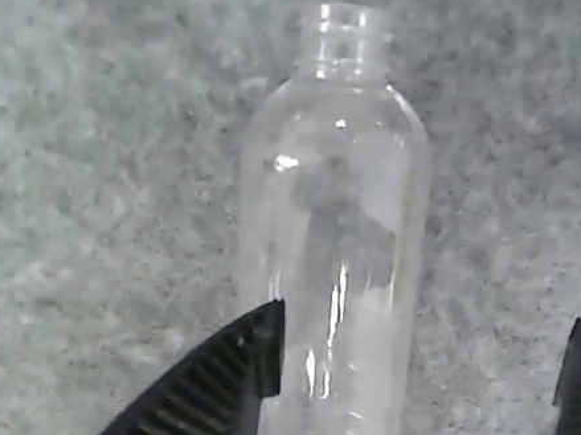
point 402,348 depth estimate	167 mm
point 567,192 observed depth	151 mm
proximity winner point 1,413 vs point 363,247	point 363,247
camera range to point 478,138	149 mm
